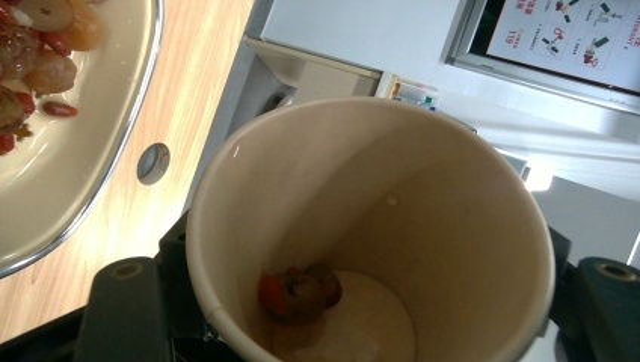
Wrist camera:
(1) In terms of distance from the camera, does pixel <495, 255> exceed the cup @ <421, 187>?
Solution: No.
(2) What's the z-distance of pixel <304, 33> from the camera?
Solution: 148.8 cm.
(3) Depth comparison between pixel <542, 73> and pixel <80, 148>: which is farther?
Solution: Pixel <542, 73>.
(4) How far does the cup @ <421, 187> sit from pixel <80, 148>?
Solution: 14.1 cm.
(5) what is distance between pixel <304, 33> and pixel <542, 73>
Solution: 100.8 cm.
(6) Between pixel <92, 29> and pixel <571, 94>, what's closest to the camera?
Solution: Pixel <92, 29>.
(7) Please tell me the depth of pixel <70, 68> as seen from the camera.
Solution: 12.6 cm.
